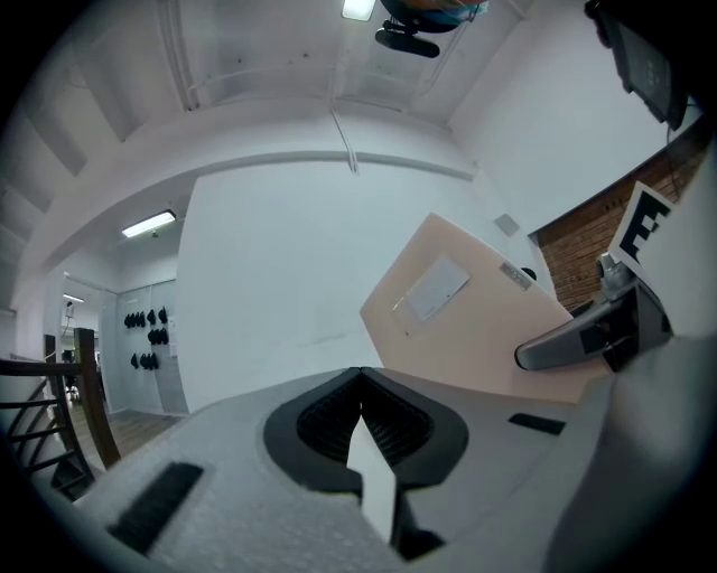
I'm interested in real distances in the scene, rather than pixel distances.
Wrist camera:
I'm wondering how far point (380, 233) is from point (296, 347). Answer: 71.1 cm
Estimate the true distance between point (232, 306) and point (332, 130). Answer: 140.5 cm
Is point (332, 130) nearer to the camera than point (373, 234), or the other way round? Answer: point (373, 234)
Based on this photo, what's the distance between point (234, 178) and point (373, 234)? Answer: 92.6 cm
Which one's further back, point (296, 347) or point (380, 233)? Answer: point (380, 233)
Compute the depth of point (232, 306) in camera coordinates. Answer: 63.3 cm
